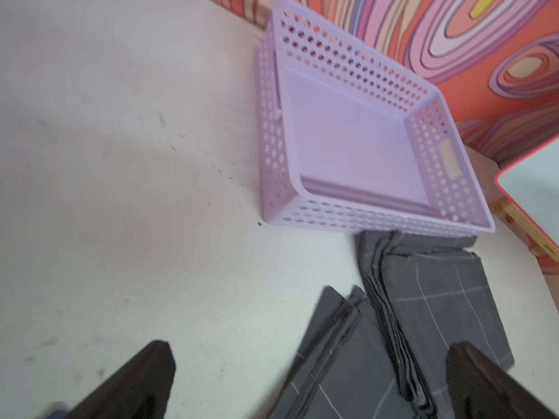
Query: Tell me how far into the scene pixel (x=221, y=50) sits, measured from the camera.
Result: Roughly 36.7cm from the viewpoint.
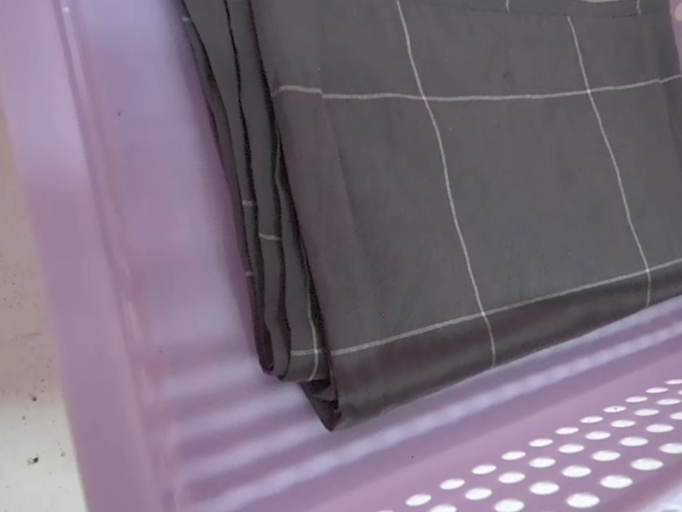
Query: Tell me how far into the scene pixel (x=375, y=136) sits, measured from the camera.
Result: Roughly 19.3cm from the viewpoint.
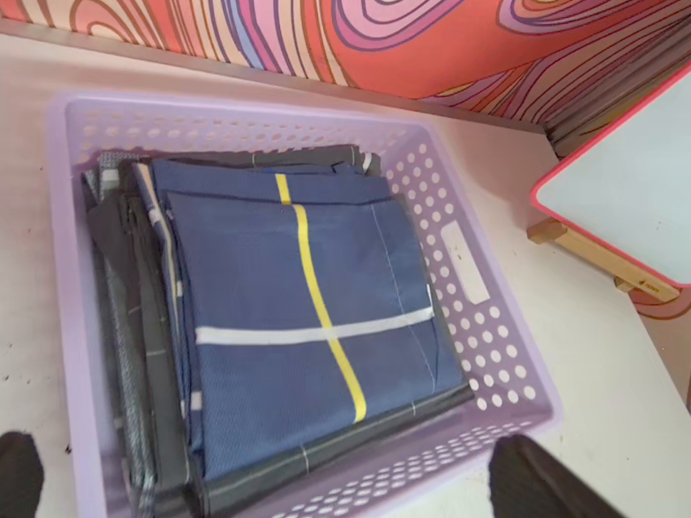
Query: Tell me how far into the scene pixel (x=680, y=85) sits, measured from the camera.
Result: Roughly 46.3cm from the viewpoint.
